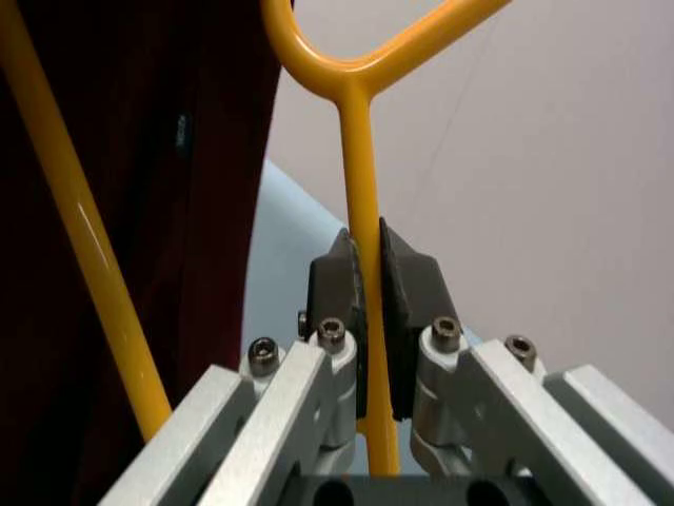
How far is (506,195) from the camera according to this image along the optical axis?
554 mm

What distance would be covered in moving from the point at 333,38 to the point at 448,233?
383mm

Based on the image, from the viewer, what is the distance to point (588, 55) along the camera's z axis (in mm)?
510

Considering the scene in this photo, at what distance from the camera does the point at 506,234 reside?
0.55m

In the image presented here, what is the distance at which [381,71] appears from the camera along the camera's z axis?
0.389 feet

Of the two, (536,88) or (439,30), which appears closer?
(439,30)

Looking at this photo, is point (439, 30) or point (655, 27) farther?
point (655, 27)

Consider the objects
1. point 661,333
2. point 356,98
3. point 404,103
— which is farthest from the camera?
point 404,103

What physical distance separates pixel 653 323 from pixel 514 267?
178 mm

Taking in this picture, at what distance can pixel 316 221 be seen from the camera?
0.65 meters

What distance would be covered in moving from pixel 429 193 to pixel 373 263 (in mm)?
522

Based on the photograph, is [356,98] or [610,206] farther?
[610,206]

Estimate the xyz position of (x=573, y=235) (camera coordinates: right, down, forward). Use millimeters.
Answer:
(360, -22, 509)

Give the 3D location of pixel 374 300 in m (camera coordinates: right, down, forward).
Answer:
(0.014, 0.012, 0.121)

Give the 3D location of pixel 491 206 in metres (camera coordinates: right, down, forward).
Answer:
(0.261, -0.061, 0.564)

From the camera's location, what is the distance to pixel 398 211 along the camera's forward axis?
2.077 feet

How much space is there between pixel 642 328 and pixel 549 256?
133 mm

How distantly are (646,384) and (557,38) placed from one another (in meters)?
0.40

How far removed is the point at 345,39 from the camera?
2.275 feet

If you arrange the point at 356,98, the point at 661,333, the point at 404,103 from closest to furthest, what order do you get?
1. the point at 356,98
2. the point at 661,333
3. the point at 404,103

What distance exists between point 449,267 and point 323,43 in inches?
17.00

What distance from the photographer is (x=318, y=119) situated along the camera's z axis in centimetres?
69.9

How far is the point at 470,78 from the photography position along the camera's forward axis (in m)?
0.59
